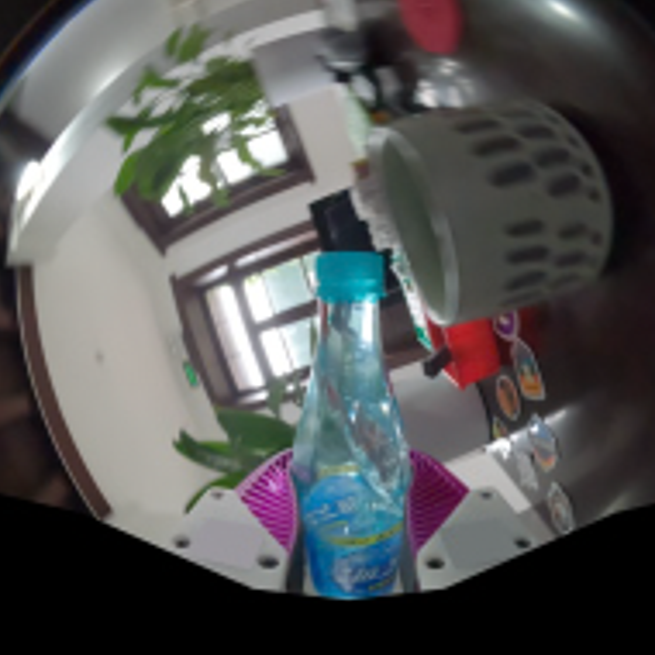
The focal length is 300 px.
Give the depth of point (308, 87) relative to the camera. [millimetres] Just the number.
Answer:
434
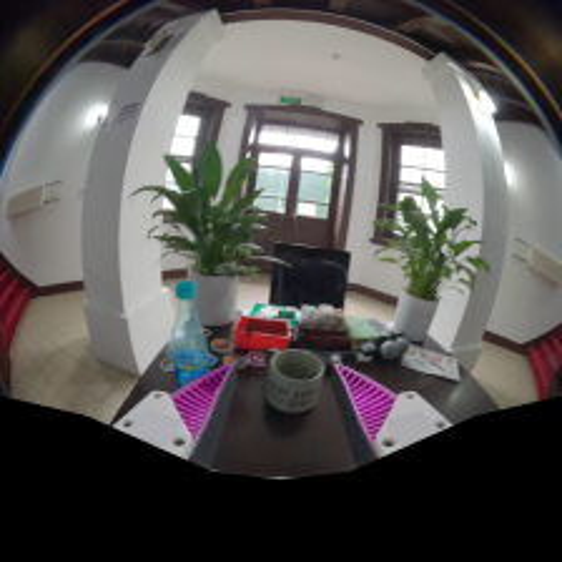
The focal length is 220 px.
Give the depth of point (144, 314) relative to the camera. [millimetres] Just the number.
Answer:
1213
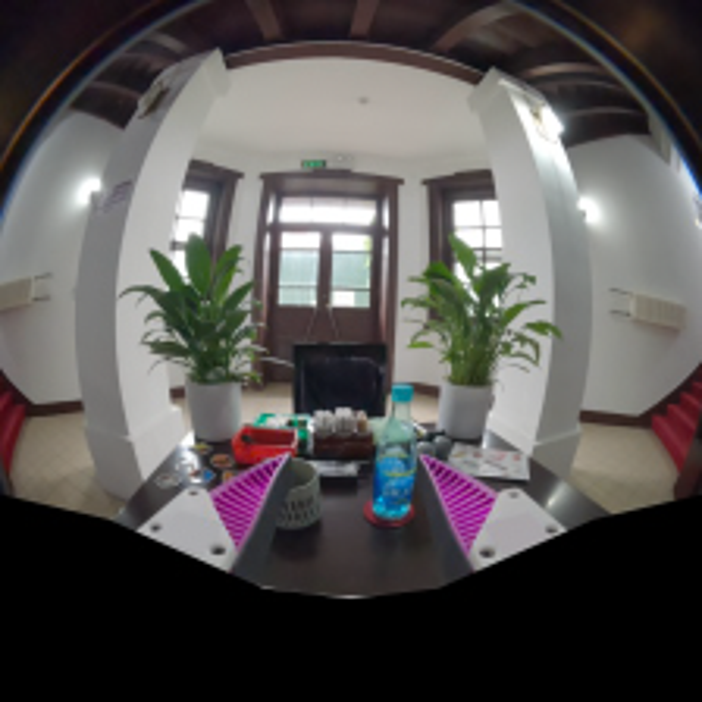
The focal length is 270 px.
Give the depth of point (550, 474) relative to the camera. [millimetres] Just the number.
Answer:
444
